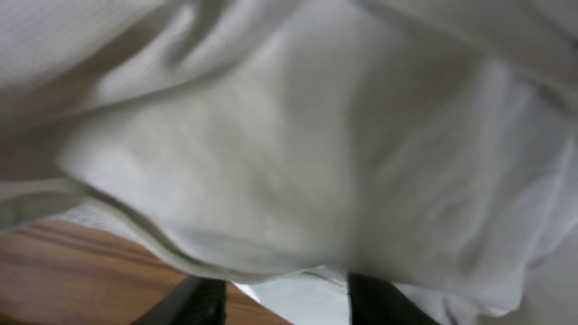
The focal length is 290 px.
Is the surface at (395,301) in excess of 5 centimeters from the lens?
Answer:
yes
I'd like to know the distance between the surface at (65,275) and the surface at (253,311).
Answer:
approx. 12.0 centimeters
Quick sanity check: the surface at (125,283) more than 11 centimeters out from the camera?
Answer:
yes
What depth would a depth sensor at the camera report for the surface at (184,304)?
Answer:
approx. 6.2 centimeters
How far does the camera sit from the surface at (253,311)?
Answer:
approx. 20.6 centimeters
